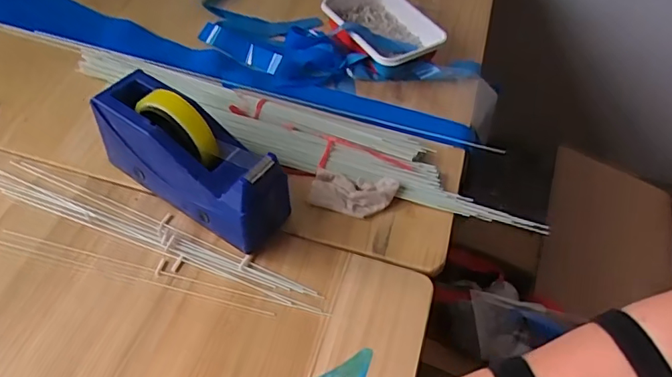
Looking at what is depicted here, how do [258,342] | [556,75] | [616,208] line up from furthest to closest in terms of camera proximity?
[556,75]
[616,208]
[258,342]

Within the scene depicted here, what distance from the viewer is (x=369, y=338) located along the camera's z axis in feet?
1.611

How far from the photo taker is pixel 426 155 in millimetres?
604

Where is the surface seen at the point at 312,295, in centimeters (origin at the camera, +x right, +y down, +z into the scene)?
(-2.3, 10.2, 50.1)

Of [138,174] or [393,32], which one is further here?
[393,32]

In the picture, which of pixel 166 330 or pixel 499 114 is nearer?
pixel 166 330

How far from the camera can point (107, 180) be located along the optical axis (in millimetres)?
574

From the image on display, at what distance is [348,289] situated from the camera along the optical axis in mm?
514

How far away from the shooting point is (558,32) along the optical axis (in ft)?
4.073

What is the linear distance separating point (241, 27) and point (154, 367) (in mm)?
489

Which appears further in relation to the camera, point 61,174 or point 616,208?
point 616,208

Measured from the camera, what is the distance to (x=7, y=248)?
0.513m

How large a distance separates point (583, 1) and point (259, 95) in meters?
0.848

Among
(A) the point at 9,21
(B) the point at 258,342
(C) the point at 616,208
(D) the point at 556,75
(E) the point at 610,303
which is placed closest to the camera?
(B) the point at 258,342

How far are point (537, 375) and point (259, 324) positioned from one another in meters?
0.254

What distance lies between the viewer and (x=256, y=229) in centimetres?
51.1

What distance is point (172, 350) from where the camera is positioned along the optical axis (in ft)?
1.525

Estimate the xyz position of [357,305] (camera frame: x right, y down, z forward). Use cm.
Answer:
(2.0, 11.3, 50.6)

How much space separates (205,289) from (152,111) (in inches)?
6.95

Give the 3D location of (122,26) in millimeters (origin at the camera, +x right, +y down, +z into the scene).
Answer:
(-300, -229, 744)

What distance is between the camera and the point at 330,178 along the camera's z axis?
58.2 centimetres

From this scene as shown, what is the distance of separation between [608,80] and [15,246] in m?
1.443

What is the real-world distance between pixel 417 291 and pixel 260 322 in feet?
0.513
